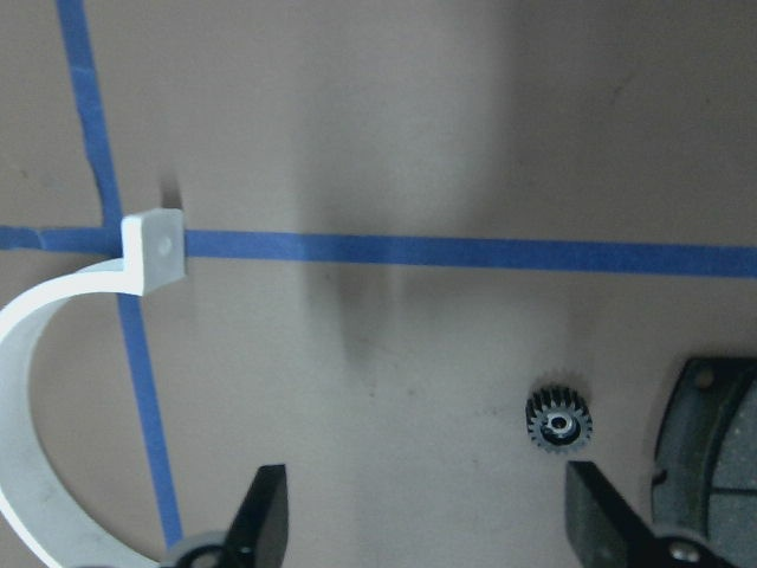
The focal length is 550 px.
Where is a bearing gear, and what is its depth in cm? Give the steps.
Pixel: (558, 419)
Edge pixels: (547, 387), (568, 451)
Size in the image = √((568 - 547)² + (451 - 387)²) = 67 px
Physical size ≈ 2.4 cm
Distance from the camera = focal length · physical size / size in the image = 550 · 2.4 / 67 = 19.7 cm
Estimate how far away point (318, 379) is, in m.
0.206
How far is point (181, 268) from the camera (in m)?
0.197
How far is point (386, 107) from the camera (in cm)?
16.9
